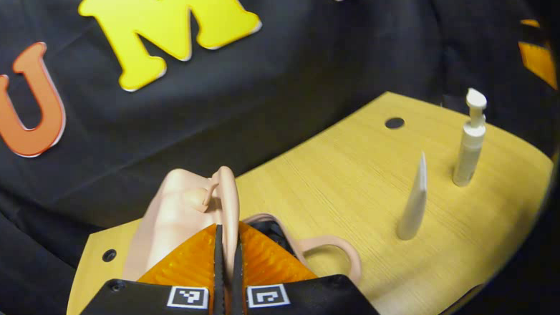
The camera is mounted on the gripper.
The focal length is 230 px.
(1) Who's farther from the camera here, the pale wooden table at pixel (345, 182) or the point at (186, 185)?
Solution: the pale wooden table at pixel (345, 182)
(2) Report the depth value at the point at (132, 122). Give it in inches.
Solution: about 14.9 inches
(3) How much distance separates the camera from the point at (386, 114), in inches?
Solution: about 20.3 inches
(4) Now find how far the pale wooden table at pixel (345, 182) is from the point at (386, 114). Give it in inches.
Solution: about 9.8 inches
(5) I need the actual distance from the point at (224, 86) to the point at (324, 211), not the on-screen one. Give it in inches.
Solution: about 12.7 inches
(6) How far off is the point at (132, 122) from the point at (186, 185), in inches?
Solution: about 11.7 inches
(7) Let me check the distance from the point at (282, 176) to the point at (45, 95). Give it in inches.
Solution: about 22.3 inches
